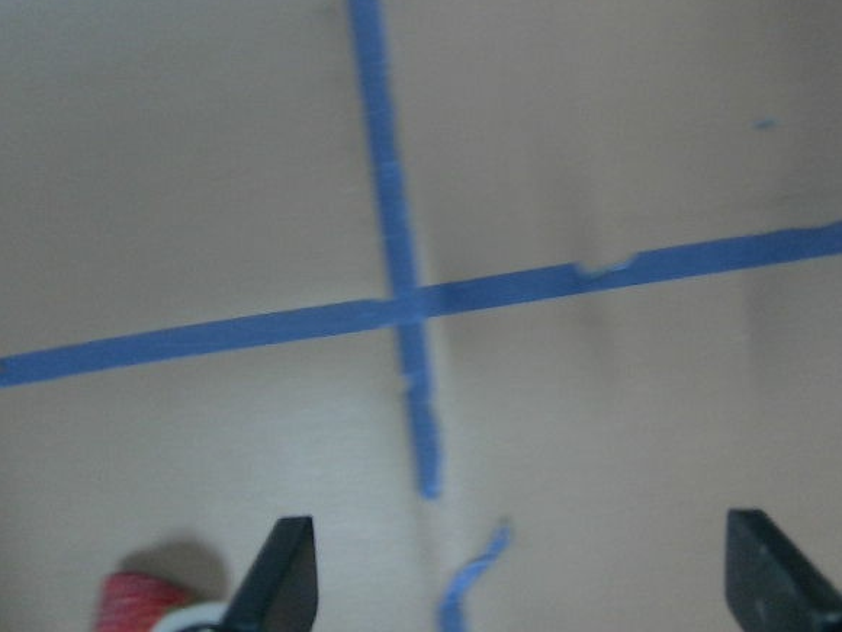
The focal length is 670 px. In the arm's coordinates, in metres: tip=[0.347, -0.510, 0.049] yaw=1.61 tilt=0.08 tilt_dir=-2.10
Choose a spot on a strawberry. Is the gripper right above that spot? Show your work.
Strawberry: pixel (135, 599)
Where the gripper would land: (516, 456)
Error right in the image ~ -0.126 m
Error up in the image ~ -0.045 m
Image right, in the arm's axes = (cos(yaw), sin(yaw)) = (cos(1.61), sin(1.61)) = (-0.039, 0.999)
Image up, in the arm's axes = (-sin(yaw), cos(yaw)) = (-0.999, -0.039)
Move = error right * image right + error up * image up = -0.126 * (-0.039, 0.999) + (-0.045) * (-0.999, -0.039) = (0.050, -0.124) m
Goal = tip + move = (0.347, -0.510) + (0.050, -0.124) = (0.397, -0.634) m
Distance to move = sqrt(0.050**2 + (-0.124)**2) = 0.134 m
Lined up (within 0.02 m)? 0.134 >= 0.02, so no
